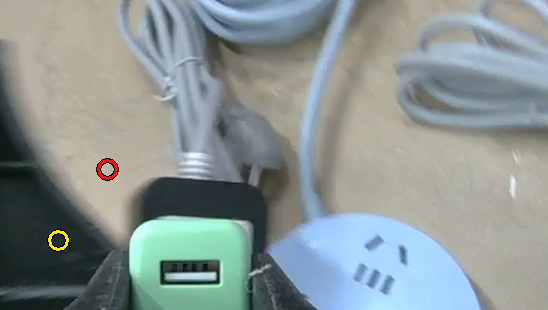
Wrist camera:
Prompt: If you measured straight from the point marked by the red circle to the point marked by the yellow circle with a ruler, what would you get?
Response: About 20.1 centimeters

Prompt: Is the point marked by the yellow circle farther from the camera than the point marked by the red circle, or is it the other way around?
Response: The point marked by the red circle

